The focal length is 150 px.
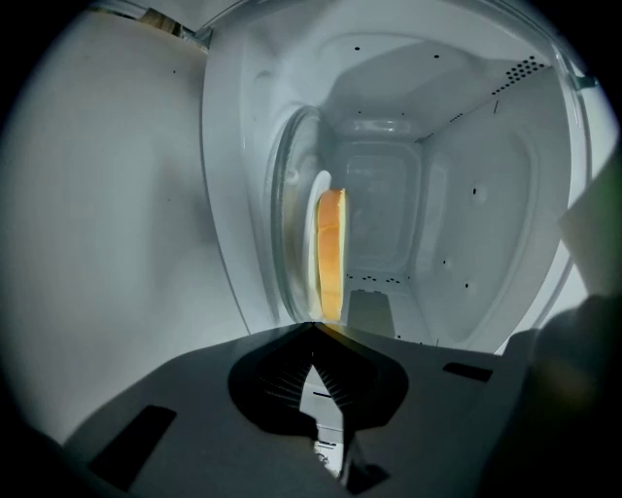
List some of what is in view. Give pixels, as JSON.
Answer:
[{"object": "glass turntable", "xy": [288, 220]}, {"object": "white plate", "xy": [313, 230]}]

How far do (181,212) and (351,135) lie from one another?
11.37 inches

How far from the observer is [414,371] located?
0.04m

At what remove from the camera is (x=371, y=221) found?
0.30 m

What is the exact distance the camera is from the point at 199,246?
0.09 m

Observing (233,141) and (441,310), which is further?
(441,310)

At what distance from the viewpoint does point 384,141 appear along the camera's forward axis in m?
0.23

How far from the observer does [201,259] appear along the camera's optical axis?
0.300 ft

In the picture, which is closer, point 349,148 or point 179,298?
point 179,298

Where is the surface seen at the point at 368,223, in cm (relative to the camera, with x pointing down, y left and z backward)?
(-5.8, -12.4, -30.0)

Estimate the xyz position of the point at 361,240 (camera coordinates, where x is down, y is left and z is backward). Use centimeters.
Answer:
(-2.1, -11.1, -31.7)

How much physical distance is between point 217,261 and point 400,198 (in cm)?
32.7

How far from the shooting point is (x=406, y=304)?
242 mm

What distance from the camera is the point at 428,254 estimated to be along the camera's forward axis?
237 millimetres

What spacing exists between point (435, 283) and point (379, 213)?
0.17m

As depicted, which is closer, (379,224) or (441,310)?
(441,310)

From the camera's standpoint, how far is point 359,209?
294 mm

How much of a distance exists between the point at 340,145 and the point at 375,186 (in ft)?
0.35
